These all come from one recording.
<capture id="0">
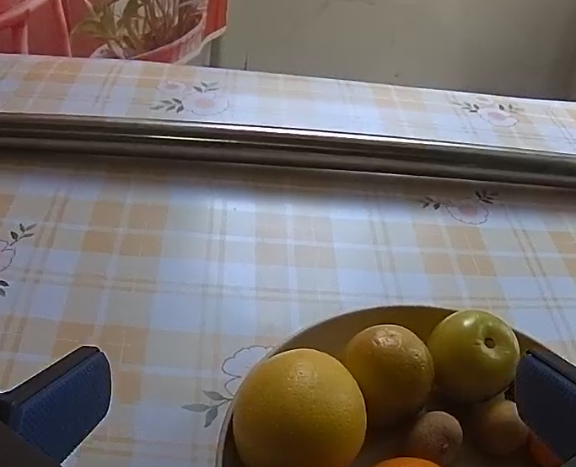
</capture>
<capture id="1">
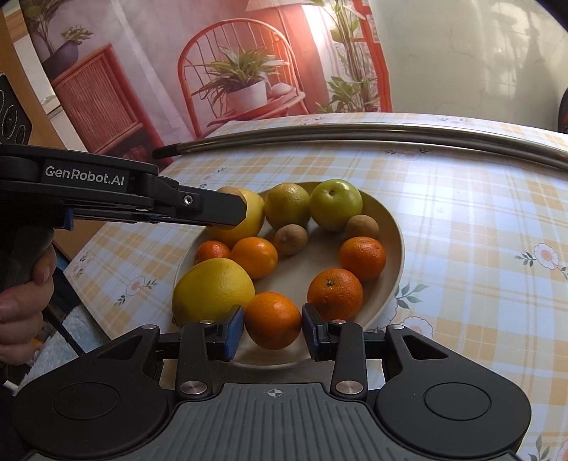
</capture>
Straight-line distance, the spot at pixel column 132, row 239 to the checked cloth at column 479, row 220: 453 mm.
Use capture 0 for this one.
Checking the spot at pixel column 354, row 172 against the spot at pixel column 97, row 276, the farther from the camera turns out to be the spot at pixel column 354, row 172.
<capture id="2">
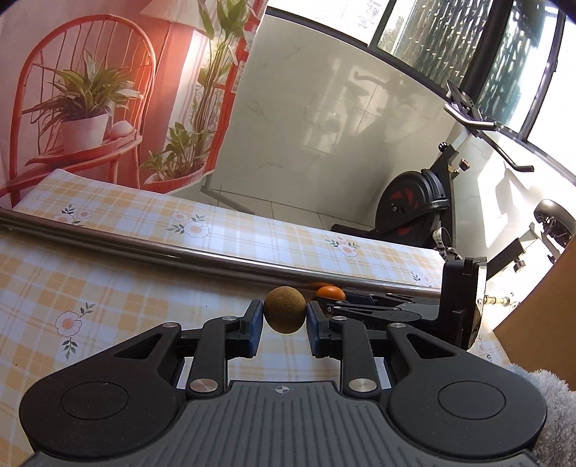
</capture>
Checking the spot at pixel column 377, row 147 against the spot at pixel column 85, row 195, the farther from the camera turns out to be the spot at pixel column 377, row 147.
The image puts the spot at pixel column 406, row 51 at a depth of 1182 mm.
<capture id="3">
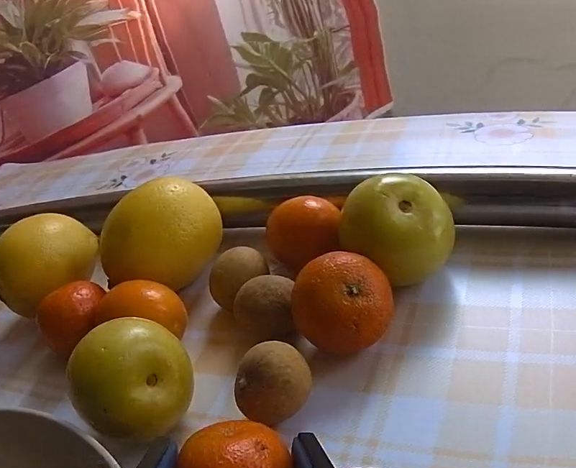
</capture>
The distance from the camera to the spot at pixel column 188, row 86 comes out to 884 mm.
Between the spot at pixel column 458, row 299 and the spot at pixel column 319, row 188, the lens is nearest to the spot at pixel column 458, row 299.
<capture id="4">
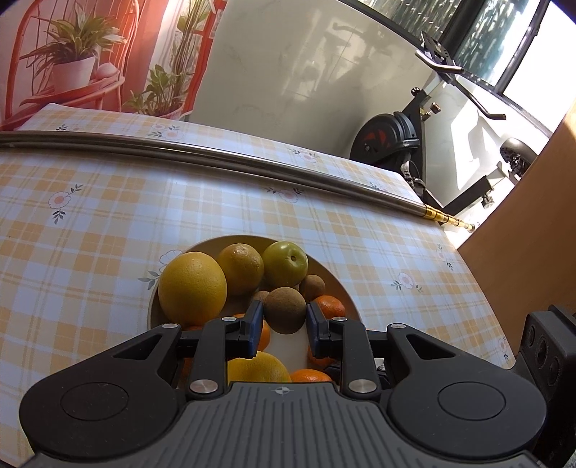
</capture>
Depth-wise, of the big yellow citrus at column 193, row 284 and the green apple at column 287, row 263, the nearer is the big yellow citrus.
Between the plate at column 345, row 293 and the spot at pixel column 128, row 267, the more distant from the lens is the plate at column 345, row 293.
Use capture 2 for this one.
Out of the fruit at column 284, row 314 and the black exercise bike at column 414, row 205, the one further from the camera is the black exercise bike.
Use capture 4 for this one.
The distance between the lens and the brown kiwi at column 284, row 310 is 136 mm.
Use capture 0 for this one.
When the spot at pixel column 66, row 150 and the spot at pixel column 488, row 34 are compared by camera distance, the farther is the spot at pixel column 488, row 34.
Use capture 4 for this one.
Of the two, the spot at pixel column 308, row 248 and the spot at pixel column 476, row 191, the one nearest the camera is the spot at pixel column 308, row 248.
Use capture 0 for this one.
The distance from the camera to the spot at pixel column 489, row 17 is 1515 mm.
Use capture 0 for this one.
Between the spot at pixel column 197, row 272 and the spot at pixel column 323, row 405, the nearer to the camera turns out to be the spot at pixel column 323, row 405.
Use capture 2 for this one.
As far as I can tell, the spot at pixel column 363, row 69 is 1114 mm from the camera.
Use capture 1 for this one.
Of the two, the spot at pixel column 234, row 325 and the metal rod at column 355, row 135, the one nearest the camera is the spot at pixel column 234, row 325.
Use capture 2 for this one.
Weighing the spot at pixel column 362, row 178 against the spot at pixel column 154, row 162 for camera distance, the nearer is the spot at pixel column 154, row 162.
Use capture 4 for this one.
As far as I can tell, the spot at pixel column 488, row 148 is 938 mm from the camera.
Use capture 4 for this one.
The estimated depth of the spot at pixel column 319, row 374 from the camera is 194 mm.
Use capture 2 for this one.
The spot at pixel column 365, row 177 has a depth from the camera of 1515 mm.
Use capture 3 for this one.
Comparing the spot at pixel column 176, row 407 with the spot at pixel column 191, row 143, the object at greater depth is the spot at pixel column 191, row 143.
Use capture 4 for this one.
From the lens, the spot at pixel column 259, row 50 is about 1100 mm away.
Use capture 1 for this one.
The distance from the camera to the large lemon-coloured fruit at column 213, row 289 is 167 mm.
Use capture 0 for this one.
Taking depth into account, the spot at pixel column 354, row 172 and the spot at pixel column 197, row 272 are 149 mm apart.
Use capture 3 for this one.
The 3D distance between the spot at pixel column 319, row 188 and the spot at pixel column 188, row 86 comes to 689 mm.
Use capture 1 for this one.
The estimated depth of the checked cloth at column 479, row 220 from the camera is 194 mm.
